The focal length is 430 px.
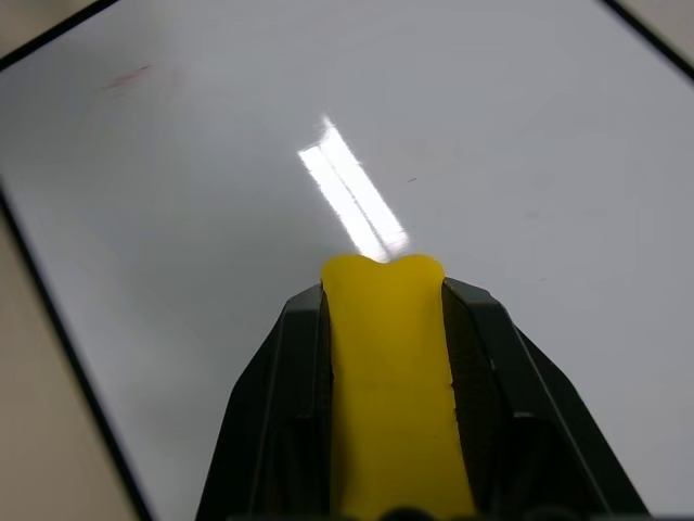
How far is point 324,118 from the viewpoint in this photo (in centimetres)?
14.9

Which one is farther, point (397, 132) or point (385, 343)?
point (397, 132)

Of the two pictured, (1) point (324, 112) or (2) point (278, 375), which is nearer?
(2) point (278, 375)

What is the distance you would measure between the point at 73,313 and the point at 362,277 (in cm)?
9.9

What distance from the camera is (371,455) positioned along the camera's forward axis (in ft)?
0.256

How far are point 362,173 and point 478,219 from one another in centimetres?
4.1

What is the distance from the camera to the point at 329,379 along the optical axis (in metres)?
0.078

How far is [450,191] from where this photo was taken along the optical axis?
0.460ft

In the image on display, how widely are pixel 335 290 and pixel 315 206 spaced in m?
0.054

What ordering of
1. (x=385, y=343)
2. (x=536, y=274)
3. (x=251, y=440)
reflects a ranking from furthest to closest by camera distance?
1. (x=536, y=274)
2. (x=385, y=343)
3. (x=251, y=440)

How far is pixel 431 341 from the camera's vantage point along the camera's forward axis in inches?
3.54

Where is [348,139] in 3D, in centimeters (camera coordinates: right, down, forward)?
(0.3, -4.1, 14.7)

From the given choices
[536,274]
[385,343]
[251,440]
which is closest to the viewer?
[251,440]

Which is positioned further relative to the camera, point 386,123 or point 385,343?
point 386,123

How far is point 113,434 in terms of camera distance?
4.97 inches

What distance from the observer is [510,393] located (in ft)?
0.209

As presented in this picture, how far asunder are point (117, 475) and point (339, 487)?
83 mm

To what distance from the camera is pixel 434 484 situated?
3.02 inches

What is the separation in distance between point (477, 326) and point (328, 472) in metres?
0.035

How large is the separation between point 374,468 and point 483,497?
1.9 centimetres

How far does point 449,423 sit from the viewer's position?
81 millimetres

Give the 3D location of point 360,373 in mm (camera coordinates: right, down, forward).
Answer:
(4, 23, 85)

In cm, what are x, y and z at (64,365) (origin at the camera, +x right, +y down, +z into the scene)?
(-8.6, 3.3, 13.1)
